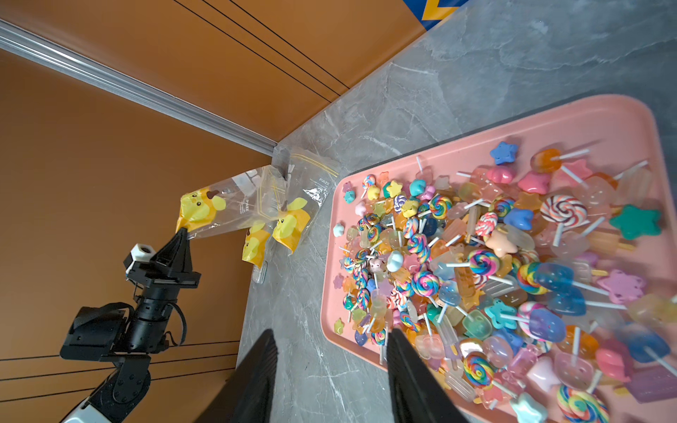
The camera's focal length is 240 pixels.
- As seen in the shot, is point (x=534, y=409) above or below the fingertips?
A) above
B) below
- B)
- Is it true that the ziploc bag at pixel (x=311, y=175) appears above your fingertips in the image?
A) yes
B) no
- A)
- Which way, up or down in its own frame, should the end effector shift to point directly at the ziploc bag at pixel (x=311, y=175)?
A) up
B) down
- B)
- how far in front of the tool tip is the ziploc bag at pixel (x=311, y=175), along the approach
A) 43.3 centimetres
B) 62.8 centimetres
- A)
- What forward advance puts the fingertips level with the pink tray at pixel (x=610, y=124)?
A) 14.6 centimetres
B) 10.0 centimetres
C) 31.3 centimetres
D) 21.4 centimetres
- A)
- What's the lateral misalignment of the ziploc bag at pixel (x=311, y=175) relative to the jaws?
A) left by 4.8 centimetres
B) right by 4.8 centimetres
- A)
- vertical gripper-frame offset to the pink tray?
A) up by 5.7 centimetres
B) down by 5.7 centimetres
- A)
